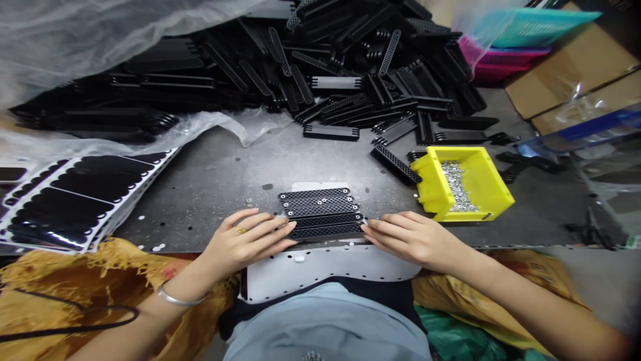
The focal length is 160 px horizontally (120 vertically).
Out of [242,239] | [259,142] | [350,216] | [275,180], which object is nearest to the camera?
[242,239]

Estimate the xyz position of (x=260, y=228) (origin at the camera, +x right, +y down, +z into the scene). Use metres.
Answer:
(-0.074, 0.084, 0.217)

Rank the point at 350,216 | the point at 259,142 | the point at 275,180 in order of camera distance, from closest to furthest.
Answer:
1. the point at 350,216
2. the point at 275,180
3. the point at 259,142

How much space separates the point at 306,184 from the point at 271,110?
26.7cm

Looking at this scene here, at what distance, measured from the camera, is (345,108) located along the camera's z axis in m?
0.385

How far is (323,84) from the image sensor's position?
40.3 cm

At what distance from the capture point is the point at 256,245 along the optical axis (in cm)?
21.2

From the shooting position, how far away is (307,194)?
0.292m

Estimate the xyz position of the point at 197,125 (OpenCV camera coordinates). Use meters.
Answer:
(-0.225, -0.142, 0.305)

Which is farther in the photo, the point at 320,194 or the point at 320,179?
the point at 320,179

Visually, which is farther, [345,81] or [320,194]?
[345,81]

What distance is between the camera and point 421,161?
0.327m

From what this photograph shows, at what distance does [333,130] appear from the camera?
372mm

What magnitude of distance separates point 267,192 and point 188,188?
0.159 metres

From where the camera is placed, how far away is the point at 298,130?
0.392 metres

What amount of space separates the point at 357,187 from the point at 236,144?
0.300 meters

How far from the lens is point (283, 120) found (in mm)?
398

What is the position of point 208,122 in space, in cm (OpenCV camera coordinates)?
(-19.7, -14.5, 29.5)

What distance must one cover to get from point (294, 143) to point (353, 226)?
10.54 inches

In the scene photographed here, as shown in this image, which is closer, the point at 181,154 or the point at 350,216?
the point at 350,216

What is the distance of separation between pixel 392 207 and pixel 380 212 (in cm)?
3.1

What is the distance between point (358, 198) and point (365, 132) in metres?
0.222

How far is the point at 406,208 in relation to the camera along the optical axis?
0.330 metres
